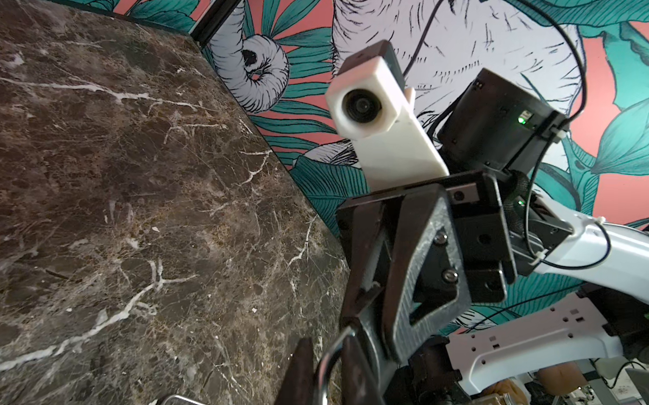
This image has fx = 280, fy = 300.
What depth does the camera see the spot at (181, 128) at? I need it in cm.
Answer: Around 45.4 cm
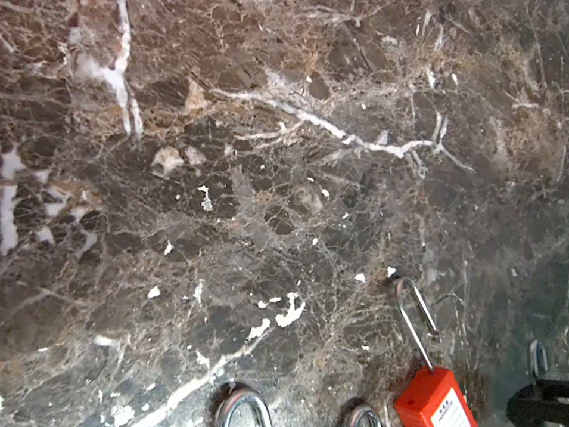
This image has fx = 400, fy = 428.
What depth does the camera see the spot at (551, 175) at? I need it in cm.
Answer: Around 42.3 cm
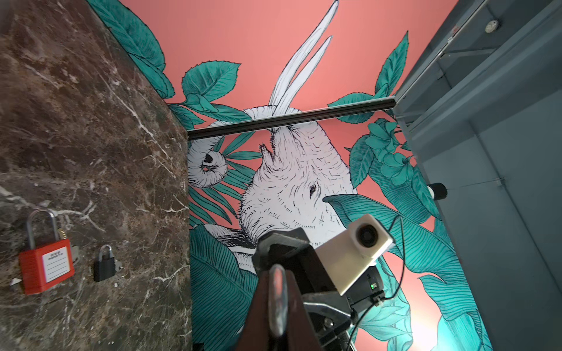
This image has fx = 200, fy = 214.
What depth does the camera see the spot at (183, 153) at? I need it in cm.
Answer: Around 73.0 cm
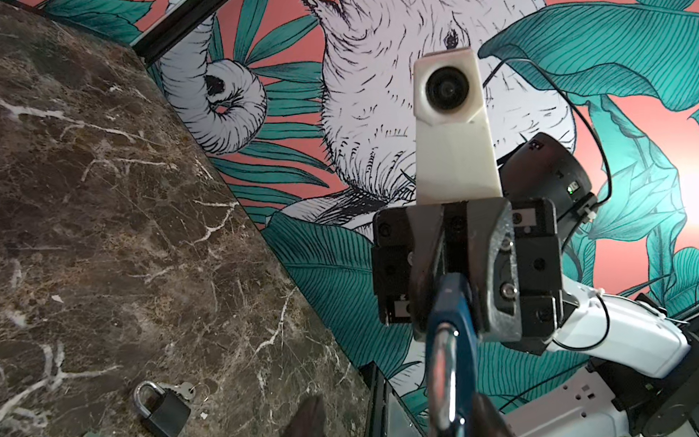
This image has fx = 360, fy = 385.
What depth does the camera see the spot at (634, 65) at? I need it in cm.
Answer: Around 59.4 cm
